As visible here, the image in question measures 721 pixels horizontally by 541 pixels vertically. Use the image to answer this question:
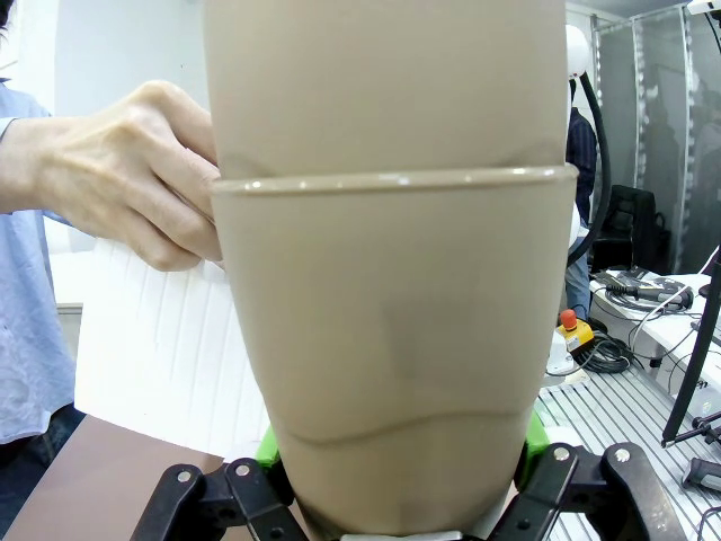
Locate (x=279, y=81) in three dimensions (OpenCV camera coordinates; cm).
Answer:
(-1.3, -3.3, 6.1)

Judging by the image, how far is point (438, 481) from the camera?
8.5 centimetres

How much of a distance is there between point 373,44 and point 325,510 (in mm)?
105

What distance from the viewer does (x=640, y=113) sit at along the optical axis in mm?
2696

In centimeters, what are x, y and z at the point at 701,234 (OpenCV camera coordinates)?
(247.2, -31.7, 222.2)

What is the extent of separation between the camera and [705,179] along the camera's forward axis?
83.16 inches

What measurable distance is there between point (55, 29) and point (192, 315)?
2011 mm

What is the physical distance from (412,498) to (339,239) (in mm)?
64

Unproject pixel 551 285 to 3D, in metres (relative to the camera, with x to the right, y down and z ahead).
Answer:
(0.038, 0.001, 0.075)

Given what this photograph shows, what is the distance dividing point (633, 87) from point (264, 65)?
12.769ft

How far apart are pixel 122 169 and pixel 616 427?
834 millimetres

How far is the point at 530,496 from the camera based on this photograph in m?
0.082

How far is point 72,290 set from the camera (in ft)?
3.493

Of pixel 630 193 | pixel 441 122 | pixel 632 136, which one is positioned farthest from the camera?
pixel 632 136

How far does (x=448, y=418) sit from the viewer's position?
79mm

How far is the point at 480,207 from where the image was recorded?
2.47 inches

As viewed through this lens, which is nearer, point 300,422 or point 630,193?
point 300,422

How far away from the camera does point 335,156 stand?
64 millimetres

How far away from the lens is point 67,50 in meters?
1.350

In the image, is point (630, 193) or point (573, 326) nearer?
point (573, 326)

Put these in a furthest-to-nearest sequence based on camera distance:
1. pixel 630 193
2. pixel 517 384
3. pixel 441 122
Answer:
pixel 630 193
pixel 517 384
pixel 441 122

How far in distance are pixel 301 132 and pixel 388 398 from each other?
0.166 feet

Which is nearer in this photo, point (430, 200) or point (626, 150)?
point (430, 200)
